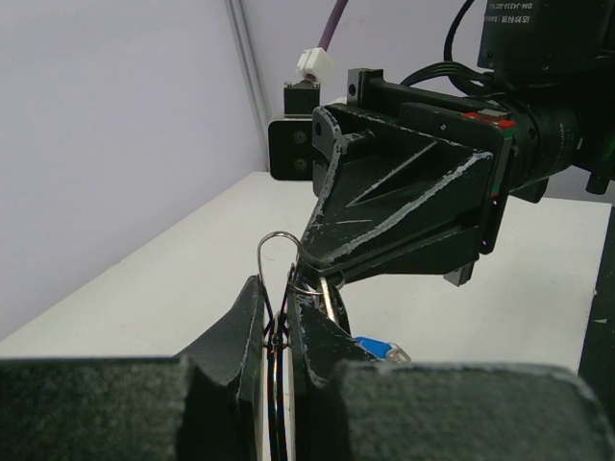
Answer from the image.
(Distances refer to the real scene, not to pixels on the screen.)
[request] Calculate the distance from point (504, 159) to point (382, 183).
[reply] 4.7 cm
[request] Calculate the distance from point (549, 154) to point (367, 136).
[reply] 10.2 cm
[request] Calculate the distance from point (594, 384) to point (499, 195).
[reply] 32.3 cm
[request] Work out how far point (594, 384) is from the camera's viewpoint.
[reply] 38.9 cm
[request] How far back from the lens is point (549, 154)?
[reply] 22.3 cm
